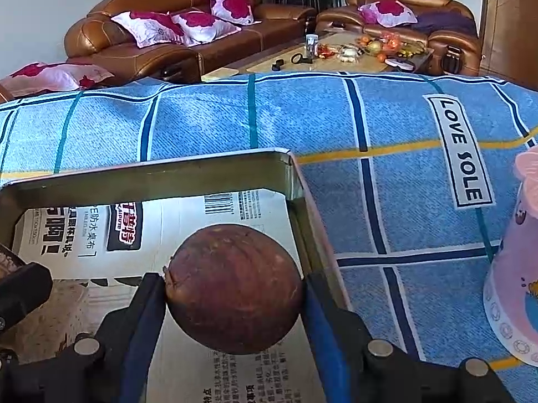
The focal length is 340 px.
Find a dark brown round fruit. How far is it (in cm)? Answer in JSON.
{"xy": [233, 290], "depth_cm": 10.1}
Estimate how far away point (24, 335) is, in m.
0.159
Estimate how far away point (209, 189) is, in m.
0.223
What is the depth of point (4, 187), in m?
0.200
